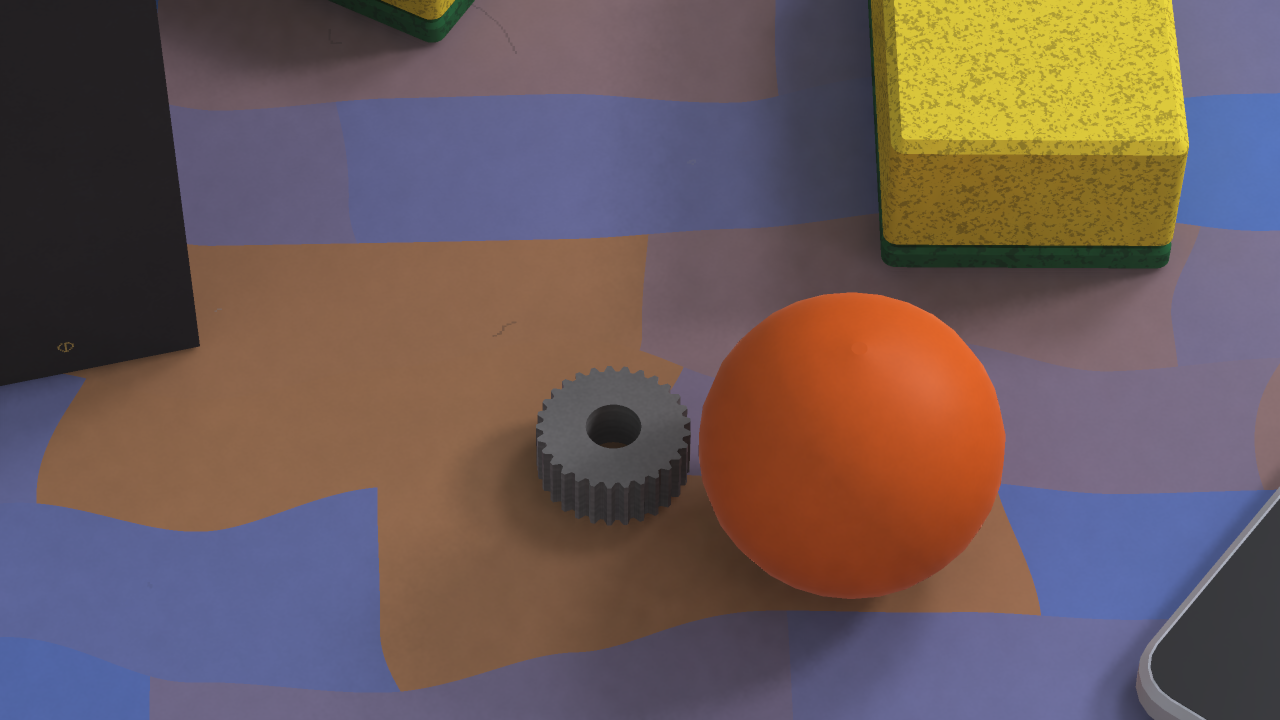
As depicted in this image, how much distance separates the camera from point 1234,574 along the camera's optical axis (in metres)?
0.721

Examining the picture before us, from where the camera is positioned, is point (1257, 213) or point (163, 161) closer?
point (163, 161)

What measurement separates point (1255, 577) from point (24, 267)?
0.786 feet

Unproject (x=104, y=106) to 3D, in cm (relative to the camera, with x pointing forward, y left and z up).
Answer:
(70.4, 9.8, 4.6)

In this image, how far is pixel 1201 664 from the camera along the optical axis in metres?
0.708

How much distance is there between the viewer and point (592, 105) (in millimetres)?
806

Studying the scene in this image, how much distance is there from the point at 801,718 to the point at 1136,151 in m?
0.132

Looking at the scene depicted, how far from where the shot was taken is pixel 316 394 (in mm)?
757

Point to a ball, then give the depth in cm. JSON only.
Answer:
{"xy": [851, 445], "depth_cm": 68.6}

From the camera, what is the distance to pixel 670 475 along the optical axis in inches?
28.85

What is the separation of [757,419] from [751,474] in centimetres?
1.0

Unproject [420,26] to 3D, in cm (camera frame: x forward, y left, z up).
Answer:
(81.3, 4.6, 7.0)

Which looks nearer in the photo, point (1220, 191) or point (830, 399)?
point (830, 399)

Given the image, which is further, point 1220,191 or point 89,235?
point 1220,191

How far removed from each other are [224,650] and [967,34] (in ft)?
0.632

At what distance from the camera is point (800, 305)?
0.707 meters

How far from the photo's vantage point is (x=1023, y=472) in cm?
74.6

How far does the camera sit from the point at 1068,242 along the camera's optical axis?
771mm
